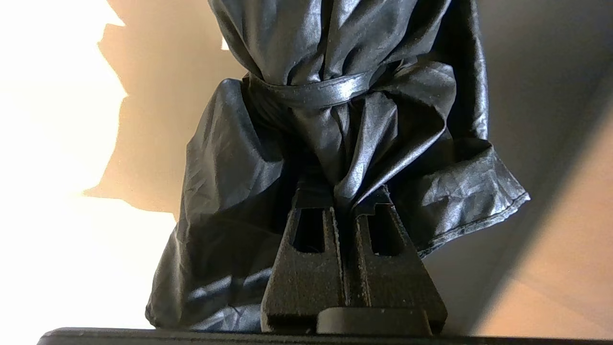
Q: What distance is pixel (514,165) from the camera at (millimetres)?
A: 359 millimetres
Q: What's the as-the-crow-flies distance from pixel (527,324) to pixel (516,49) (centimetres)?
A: 35.9 centimetres
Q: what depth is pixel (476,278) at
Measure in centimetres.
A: 46.0 centimetres
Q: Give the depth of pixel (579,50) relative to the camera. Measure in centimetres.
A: 29.0 centimetres
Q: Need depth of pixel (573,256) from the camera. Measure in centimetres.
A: 35.6 centimetres
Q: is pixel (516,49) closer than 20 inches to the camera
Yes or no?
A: yes
